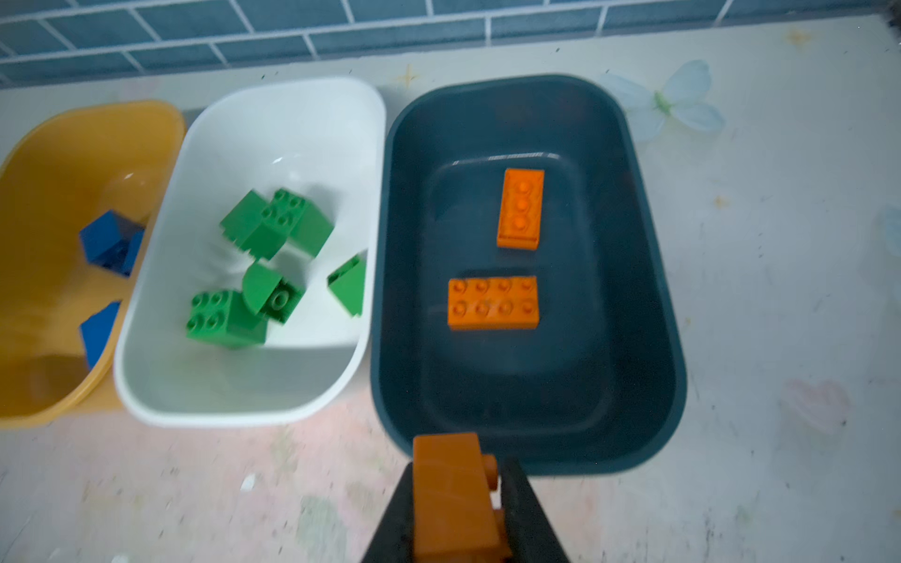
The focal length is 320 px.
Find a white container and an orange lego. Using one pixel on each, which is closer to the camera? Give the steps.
White container: at (295, 135), depth ≈ 29.3 cm
Orange lego: at (523, 182), depth ≈ 26.2 cm
Comparison: 26.2 < 29.3
Answer: orange lego
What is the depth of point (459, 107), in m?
0.245
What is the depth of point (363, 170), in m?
0.300
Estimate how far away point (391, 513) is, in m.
0.072
